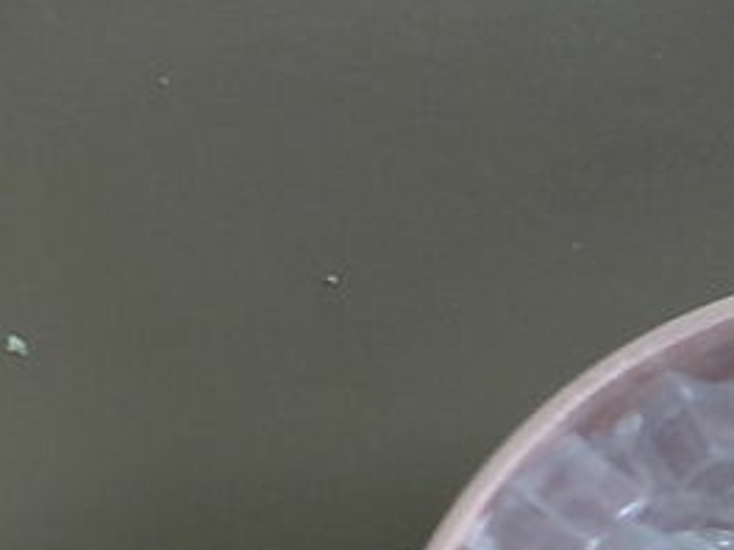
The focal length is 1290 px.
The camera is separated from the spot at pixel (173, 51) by 333 mm.
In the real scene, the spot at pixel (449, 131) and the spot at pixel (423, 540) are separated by 101 mm, point to point.
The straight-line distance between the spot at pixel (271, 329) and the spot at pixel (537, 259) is 69 mm.
